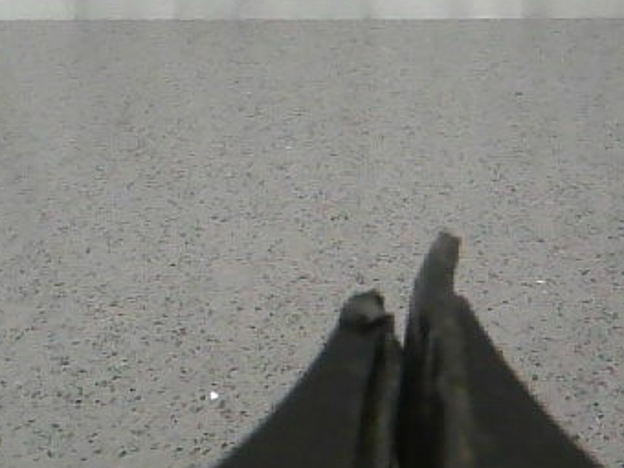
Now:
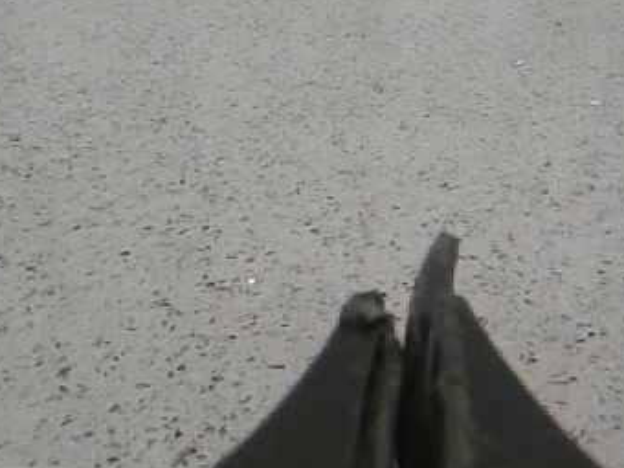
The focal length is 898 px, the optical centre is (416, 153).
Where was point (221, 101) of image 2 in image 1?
[228, 304]
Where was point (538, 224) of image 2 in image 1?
hidden
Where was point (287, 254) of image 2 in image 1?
hidden
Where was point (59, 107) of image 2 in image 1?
[95, 321]
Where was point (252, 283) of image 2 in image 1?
out of view
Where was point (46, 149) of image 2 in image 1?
[89, 369]
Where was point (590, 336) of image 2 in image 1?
out of view
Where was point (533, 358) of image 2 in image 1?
out of view
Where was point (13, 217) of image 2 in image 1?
[70, 444]
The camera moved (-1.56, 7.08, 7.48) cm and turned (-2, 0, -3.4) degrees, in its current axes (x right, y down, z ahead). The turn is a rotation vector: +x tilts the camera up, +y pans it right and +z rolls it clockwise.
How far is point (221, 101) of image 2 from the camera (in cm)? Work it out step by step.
In image 1: (228, 304)
Lens distortion: small
With the camera's turn undone = (228, 304) rotated by (2, 0, 3.4) degrees = (221, 261)
Parallax in y = 261 - 101 = 160 px
Pixels from centre = 261 - 153 = 108 px
Depth = (focal length × move down - pixels from centre × move ahead) / parallax = (898 × 7.08 - 108 × 7.48) / 160 = (6357.84 - 807.84) / 160 = 5550 / 160 = 34.7 cm
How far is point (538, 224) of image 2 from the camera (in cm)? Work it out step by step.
In image 1: hidden, so can't triangulate
Depth ≈ 28.2 cm
